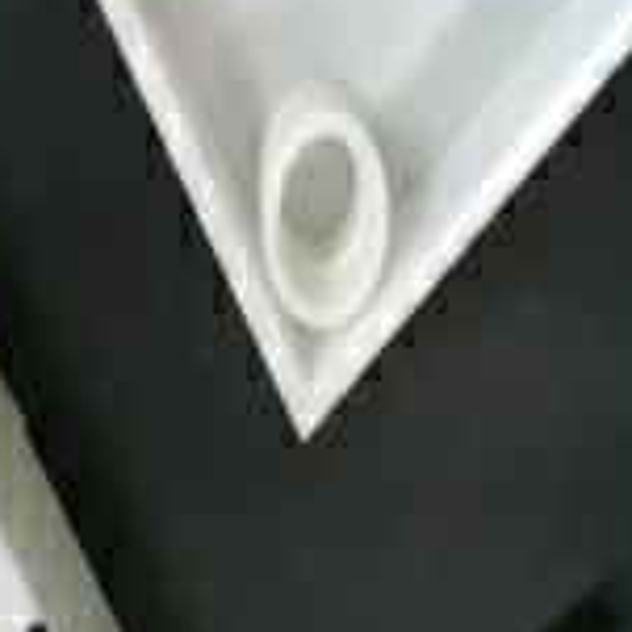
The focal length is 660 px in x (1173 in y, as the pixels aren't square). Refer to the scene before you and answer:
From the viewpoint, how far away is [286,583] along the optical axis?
0.220m

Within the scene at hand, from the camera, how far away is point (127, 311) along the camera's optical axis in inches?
7.73

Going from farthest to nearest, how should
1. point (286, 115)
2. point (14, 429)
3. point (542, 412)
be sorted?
point (542, 412), point (14, 429), point (286, 115)

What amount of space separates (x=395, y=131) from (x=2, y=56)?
0.360 ft

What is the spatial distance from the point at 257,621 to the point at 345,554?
0.033 m

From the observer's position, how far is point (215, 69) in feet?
0.598

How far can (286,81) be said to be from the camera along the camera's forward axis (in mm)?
185

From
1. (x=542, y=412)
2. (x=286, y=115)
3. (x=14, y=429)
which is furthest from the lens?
(x=542, y=412)

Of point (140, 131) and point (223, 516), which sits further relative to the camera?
point (223, 516)

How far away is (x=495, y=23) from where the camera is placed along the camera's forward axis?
18.8cm

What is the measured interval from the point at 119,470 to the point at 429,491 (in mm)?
100

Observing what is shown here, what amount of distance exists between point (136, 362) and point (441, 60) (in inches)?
4.06

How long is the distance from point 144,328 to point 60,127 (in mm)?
40

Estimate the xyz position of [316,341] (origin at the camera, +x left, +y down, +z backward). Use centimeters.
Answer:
(0.0, 0.4, -18.0)

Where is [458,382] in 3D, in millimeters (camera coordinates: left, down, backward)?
(-45, 12, -213)

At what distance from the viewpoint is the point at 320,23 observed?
0.183 metres

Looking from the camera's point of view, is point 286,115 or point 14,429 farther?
point 14,429

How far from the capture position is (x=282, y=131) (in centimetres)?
17.0

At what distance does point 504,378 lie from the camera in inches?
8.43

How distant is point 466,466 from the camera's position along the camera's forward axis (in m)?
0.219

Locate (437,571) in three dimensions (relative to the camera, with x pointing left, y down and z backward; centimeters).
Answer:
(-4.1, 4.9, -22.6)

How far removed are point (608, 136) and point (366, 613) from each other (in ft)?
0.376
